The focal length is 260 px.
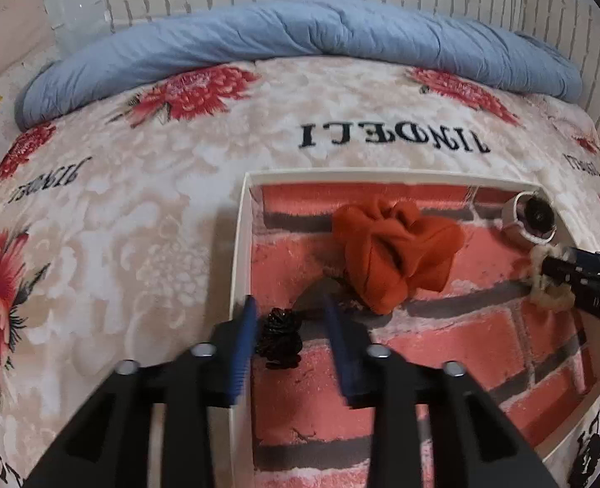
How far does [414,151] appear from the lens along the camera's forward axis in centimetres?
25.7

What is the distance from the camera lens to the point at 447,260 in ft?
0.399

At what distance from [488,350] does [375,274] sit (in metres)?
0.115

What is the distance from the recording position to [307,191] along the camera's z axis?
192 millimetres

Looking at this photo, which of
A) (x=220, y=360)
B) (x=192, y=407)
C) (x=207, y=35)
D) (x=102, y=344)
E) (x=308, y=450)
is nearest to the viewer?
(x=192, y=407)

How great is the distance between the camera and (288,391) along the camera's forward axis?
0.126 metres

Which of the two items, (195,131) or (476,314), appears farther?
(195,131)

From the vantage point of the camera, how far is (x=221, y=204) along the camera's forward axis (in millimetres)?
205

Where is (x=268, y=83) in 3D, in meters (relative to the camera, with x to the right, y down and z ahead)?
(-0.052, -0.272, 0.375)

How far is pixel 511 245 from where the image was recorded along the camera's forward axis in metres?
0.185

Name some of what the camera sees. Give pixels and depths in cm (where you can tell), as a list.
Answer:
- white-strapped watch (533, 222)
- floral blanket (123, 224): 19.5 cm
- orange scrunchie (394, 252): 12.0 cm
- small black coiled hair tie (278, 344)
- shallow white-rimmed tray (240, 260): 14.4 cm
- rolled blue duvet (289, 36): 43.0 cm

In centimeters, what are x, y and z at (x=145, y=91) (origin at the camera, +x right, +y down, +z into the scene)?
(-33.1, -33.1, 41.3)

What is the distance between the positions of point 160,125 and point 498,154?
48.9 cm

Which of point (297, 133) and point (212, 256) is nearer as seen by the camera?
point (212, 256)

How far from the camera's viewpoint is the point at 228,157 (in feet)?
0.802

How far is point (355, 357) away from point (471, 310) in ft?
0.434

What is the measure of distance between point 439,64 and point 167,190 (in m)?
0.675

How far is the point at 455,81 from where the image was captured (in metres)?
0.455
